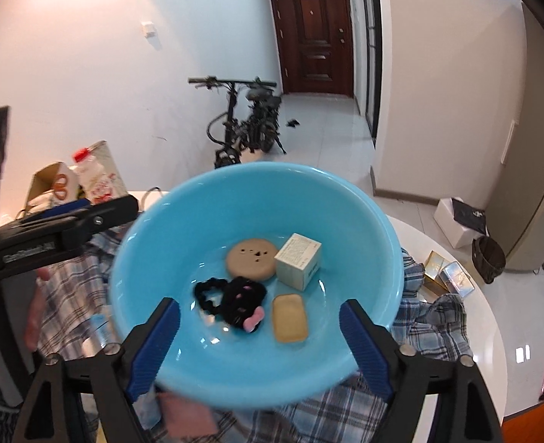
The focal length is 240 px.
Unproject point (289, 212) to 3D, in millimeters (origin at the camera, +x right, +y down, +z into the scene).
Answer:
(25, -14, 341)

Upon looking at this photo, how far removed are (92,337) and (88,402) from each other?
9.2 centimetres

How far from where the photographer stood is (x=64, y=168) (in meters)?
0.403

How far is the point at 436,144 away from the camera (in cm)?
113.9

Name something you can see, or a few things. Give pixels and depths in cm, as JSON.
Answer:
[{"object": "blue bowl", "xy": [373, 226], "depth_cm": 23.3}, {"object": "plush ball", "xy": [234, 299], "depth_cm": 26.5}, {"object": "cream box", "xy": [299, 261], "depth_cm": 28.1}, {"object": "tan soap bar", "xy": [289, 318], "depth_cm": 26.5}, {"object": "round tan disc", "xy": [252, 259], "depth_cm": 33.5}]

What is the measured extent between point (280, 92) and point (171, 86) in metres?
2.749

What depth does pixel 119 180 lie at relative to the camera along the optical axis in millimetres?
505

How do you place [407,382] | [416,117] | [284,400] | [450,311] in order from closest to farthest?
[407,382], [284,400], [450,311], [416,117]

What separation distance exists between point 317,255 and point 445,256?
0.246 m

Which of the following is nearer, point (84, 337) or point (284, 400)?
point (284, 400)

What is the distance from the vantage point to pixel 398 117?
3.703 feet

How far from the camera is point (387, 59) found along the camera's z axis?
98.4 cm

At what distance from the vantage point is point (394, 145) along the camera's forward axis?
1.263 m

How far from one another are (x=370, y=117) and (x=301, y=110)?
99.5 centimetres

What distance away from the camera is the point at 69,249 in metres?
0.087

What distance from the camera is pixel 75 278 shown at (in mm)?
294

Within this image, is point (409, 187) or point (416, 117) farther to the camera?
point (409, 187)

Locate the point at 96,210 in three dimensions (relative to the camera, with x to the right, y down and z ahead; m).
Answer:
(-0.104, -0.008, 0.111)
